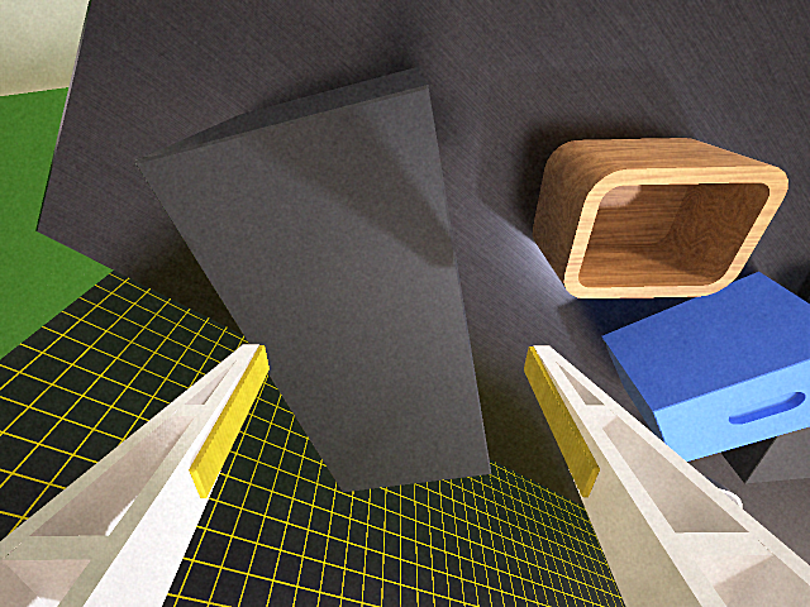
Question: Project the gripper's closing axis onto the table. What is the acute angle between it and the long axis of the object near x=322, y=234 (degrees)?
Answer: 76

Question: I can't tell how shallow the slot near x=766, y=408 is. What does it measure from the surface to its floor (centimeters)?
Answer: 0.4

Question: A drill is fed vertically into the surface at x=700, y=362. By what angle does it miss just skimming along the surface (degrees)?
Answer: 0

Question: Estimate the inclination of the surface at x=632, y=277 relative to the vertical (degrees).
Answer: 0

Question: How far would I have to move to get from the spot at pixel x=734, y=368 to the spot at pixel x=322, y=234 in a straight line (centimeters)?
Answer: 22.4

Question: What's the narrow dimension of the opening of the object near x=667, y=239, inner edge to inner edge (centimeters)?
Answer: 4.8

